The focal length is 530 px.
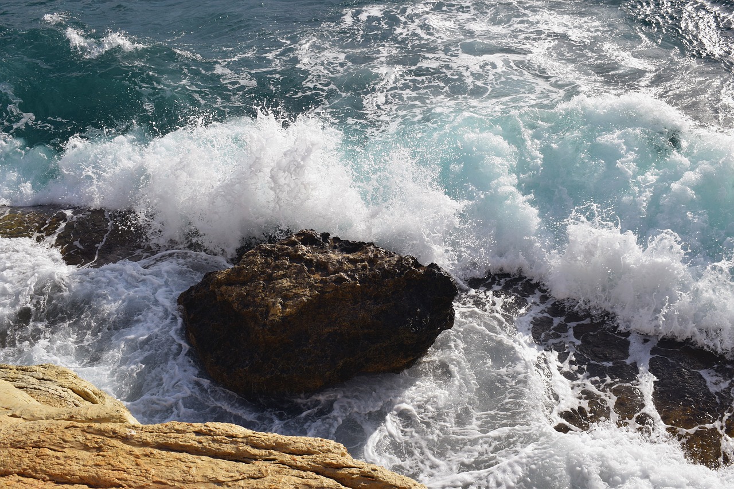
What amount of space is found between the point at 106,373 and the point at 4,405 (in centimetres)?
227

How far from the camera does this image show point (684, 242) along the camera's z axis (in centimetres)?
826

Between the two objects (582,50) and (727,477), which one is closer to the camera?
(727,477)

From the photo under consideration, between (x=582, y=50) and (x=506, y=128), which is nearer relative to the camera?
(x=506, y=128)

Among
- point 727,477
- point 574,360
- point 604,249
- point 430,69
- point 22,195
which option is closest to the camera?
point 727,477

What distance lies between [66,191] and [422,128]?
7058mm

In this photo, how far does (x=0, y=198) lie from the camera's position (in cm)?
1009

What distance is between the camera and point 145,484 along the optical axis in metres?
3.47

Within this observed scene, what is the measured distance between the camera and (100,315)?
23.7ft

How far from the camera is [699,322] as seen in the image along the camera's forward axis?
723 cm

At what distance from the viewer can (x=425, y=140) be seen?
1059 centimetres

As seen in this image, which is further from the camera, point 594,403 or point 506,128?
point 506,128

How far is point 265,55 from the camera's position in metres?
14.1

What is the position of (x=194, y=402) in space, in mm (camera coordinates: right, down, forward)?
(-1965, 1798, 6059)

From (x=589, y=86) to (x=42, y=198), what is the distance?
37.4 ft

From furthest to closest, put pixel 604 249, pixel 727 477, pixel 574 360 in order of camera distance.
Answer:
pixel 604 249
pixel 574 360
pixel 727 477

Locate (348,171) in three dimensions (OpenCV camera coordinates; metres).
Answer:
(-0.34, -1.36, 9.98)

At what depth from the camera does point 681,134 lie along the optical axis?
9680 mm

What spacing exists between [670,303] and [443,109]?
6044mm

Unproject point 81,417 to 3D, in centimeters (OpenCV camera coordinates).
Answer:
(-210, 127, 393)

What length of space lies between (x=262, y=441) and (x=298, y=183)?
224 inches

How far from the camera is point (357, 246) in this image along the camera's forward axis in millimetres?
7180

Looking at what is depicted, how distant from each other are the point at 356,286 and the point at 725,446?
4.36 m
